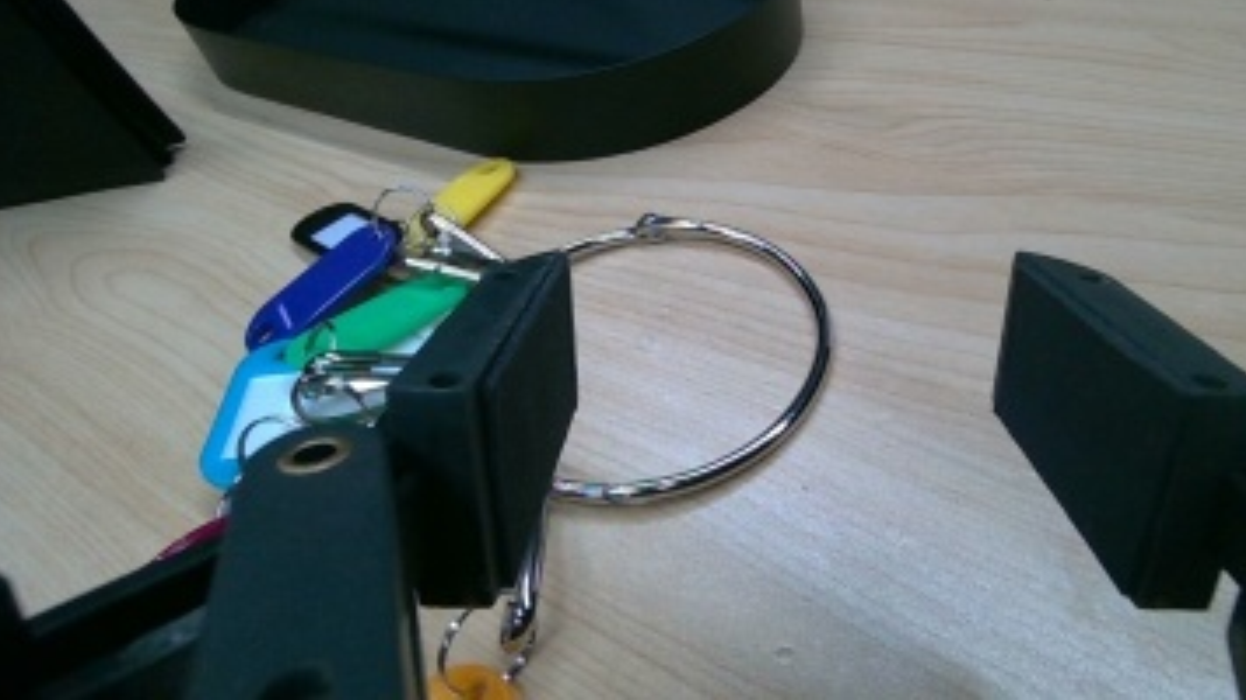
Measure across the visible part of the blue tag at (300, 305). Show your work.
Real size: about 4.8 cm
Edge pixels: (248, 347), (393, 231)
Size in pixels = sqrt((393 - 248)^2 + (347 - 231)^2) = 186 px
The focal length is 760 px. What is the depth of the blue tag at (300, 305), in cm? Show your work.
Distance = focal length * real size / size in pixels = 760 * 4.8 / 186 = 19.6 cm
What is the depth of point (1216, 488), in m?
0.069
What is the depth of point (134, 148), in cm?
26.5
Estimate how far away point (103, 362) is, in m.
0.204
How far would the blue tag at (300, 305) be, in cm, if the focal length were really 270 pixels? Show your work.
Distance = focal length * real size / size in pixels = 270 * 4.8 / 186 = 7.0 cm
